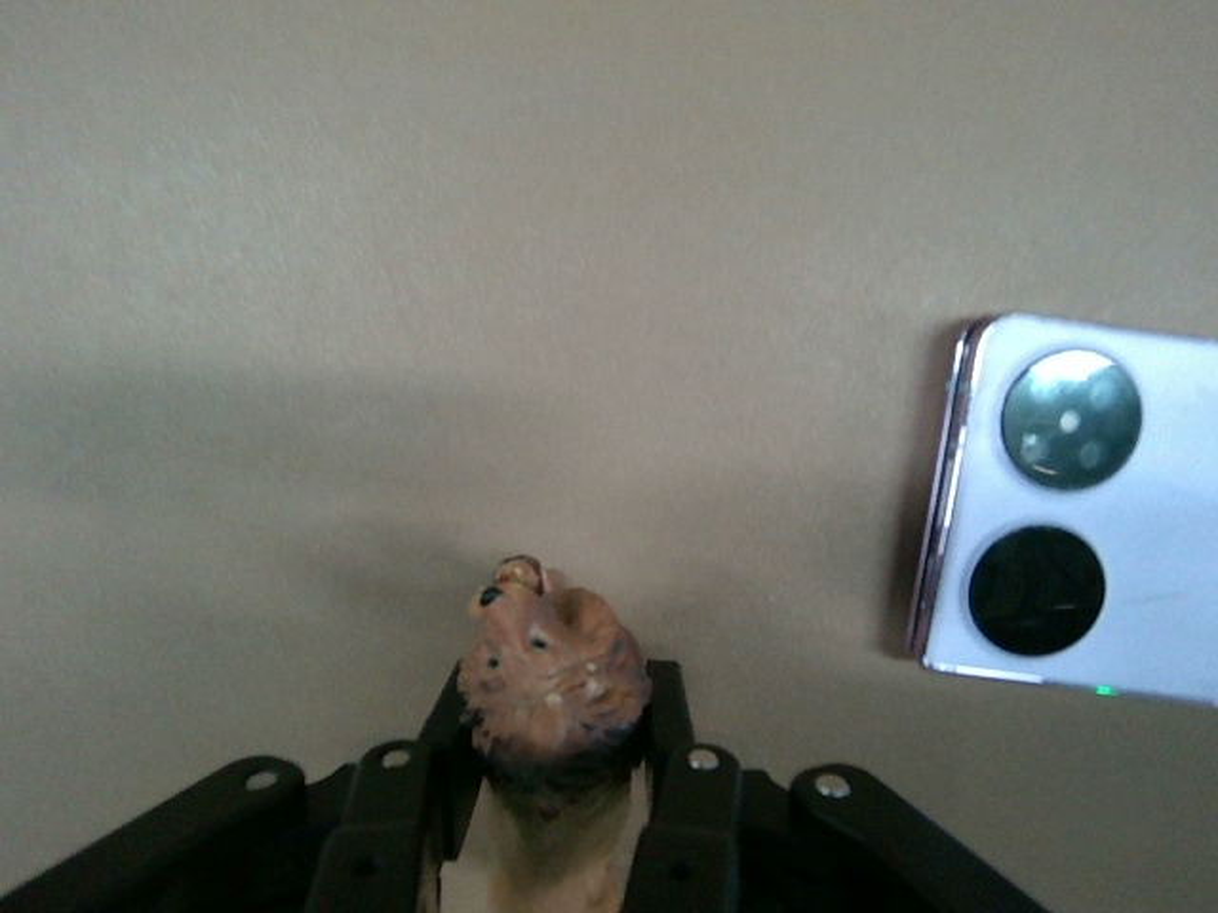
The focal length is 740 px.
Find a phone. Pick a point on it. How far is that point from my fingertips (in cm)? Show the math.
Where the fingertips would meet: pixel (568, 743), depth: about 16.4 cm
Phone: pixel (1066, 512), depth: about 16.3 cm
Ahead = object depth - fingertip depth = 16.3 - 16.4 = -0.1 cm
Right of the fingertips: about 11.1 cm
Down from the fingertips: about -5.2 cm
Total distance = sqrt(ahead^2 + right^2 + down^2) = sqrt((-0.1)^2 + 11.1^2 + (-5.2)^2) = 12.3 cm
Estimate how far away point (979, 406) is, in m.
0.160
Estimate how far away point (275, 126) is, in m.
0.174
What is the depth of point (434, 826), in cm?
11.8
